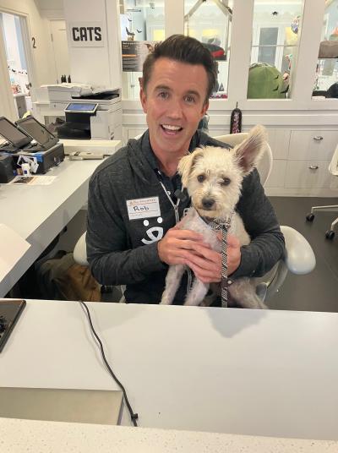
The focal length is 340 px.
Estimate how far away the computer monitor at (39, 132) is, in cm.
245.5
